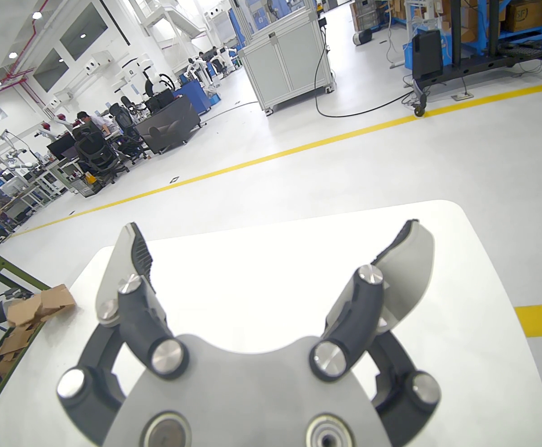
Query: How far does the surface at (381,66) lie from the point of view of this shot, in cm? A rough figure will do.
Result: 260cm
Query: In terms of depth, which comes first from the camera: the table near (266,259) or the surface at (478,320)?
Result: The surface at (478,320)
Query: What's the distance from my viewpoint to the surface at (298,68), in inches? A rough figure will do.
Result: 86in
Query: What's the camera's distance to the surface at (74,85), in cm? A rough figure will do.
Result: 409cm
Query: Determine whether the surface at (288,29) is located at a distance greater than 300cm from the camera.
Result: No
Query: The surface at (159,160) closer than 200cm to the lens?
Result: No
